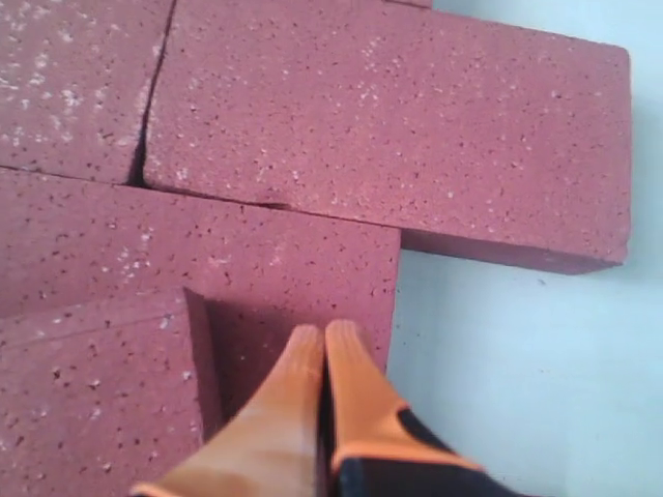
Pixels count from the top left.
1. Next: the spot at pixel (623, 311) or the spot at pixel (214, 129), which is closer to the camera?
1: the spot at pixel (623, 311) 2: the spot at pixel (214, 129)
2
2. The spot at pixel (355, 440) — depth?
1: 4.7 centimeters 2: 7.2 centimeters 3: 3.0 centimeters
2
3. Give me the range from the camera to the spot at pixel (150, 239).
1: 22.3 centimeters 2: 15.8 centimeters
1
4. I want to know how far the spot at pixel (185, 134) is from the spot at pixel (355, 440).
1: 64.5 centimeters 2: 35.1 centimeters 3: 10.4 centimeters 4: 19.1 centimeters
4
5. How far does the spot at pixel (185, 134) lie from the point of view of this shot?
1: 23.5 centimeters 2: 3.0 centimeters 3: 11.8 centimeters 4: 6.0 centimeters
1
6. Tell me the distance between the camera and the spot at pixel (59, 78).
1: 15.3 centimeters 2: 23.5 centimeters
2
7. Kindly provide the distance between the spot at pixel (623, 311) and the spot at pixel (659, 133).
1: 11.5 centimeters 2: 20.3 centimeters
1
